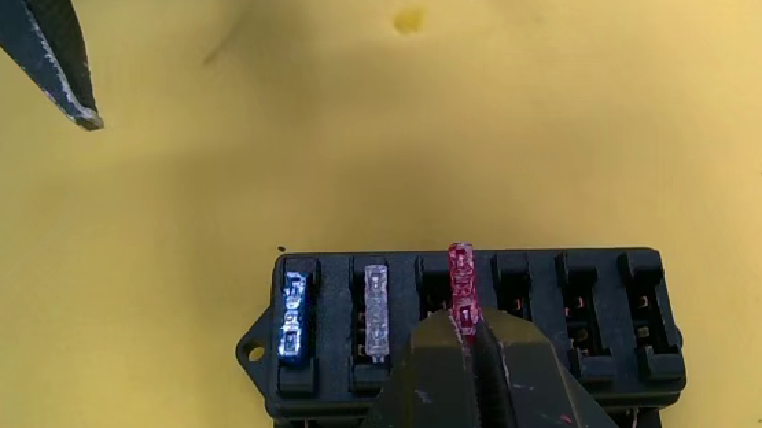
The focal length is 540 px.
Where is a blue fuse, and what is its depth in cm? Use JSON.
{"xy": [294, 329], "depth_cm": 11.7}
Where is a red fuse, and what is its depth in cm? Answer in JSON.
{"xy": [462, 262], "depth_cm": 10.5}
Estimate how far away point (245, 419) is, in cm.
13.1
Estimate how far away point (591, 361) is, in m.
0.117
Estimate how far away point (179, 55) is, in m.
0.172
